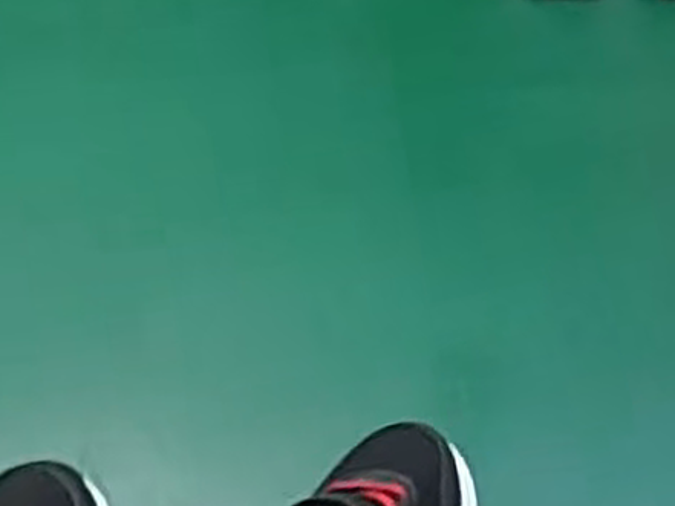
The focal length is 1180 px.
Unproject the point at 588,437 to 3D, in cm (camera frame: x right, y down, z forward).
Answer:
(12.8, 9.5, 59.3)

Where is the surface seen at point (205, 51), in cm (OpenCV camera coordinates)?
(-8.9, -14.3, 87.1)

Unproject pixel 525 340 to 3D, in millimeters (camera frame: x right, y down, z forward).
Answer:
(104, 48, 647)

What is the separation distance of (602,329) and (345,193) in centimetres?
18.5

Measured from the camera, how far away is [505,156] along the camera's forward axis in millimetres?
778

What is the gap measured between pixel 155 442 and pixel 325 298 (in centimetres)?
12.3

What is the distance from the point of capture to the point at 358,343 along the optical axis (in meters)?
0.651

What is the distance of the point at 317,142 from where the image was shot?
2.561 ft

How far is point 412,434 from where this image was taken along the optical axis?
0.533 m

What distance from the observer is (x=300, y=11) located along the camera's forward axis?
885 mm

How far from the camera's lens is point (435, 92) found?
0.802 meters

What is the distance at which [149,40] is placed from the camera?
0.898 metres

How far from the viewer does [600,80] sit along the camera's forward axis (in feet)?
2.756

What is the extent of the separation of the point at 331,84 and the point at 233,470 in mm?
312

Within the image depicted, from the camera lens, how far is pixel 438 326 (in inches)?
25.59

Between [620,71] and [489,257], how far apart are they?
0.235 metres
